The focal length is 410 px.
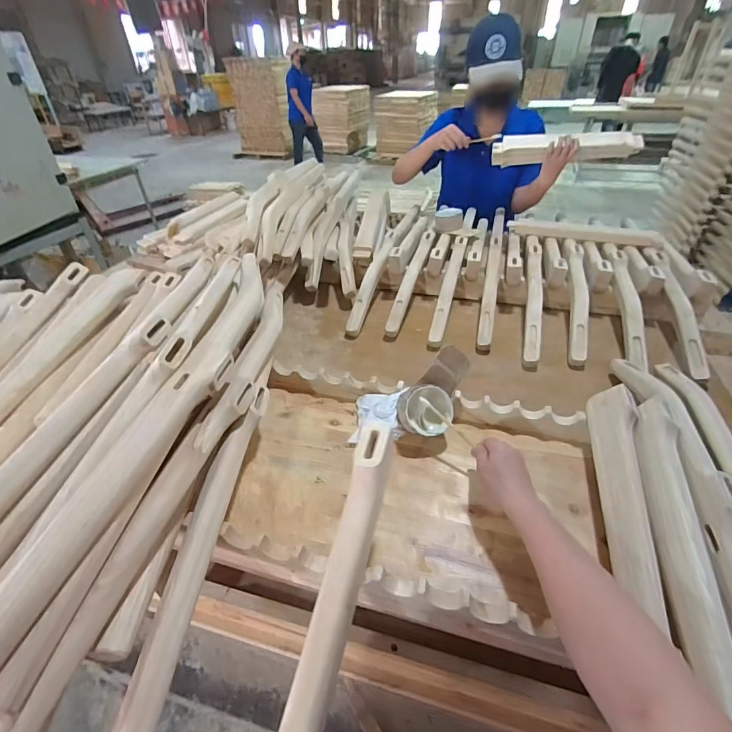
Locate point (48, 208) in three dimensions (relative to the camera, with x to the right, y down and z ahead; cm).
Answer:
(-127.9, -63.6, 164.1)

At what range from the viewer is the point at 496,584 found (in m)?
0.492

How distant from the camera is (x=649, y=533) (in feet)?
1.536

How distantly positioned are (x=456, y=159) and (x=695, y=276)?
836 millimetres

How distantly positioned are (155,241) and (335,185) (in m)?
0.610

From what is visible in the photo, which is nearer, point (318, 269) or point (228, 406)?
point (228, 406)

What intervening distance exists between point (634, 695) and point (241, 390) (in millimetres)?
533

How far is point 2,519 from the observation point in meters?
0.413

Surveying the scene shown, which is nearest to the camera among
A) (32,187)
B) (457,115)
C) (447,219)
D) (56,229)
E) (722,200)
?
(447,219)

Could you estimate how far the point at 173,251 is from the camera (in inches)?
49.37

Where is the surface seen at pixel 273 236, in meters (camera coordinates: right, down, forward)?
(-0.237, -0.330, 1.038)

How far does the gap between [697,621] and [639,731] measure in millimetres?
168

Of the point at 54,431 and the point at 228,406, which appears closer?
the point at 54,431

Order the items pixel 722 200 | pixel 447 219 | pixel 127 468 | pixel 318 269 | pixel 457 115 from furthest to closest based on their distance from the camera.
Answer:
1. pixel 722 200
2. pixel 457 115
3. pixel 447 219
4. pixel 318 269
5. pixel 127 468

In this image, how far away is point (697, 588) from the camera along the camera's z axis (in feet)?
1.359

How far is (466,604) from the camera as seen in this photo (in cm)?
43.2

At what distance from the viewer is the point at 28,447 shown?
451 millimetres

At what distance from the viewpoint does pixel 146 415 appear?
0.498m

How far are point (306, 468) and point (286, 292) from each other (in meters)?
0.609

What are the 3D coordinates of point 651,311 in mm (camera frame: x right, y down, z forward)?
(671, -128, 956)

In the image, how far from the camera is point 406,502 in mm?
582

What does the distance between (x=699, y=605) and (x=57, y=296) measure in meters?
1.116

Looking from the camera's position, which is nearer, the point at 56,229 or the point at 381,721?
the point at 381,721
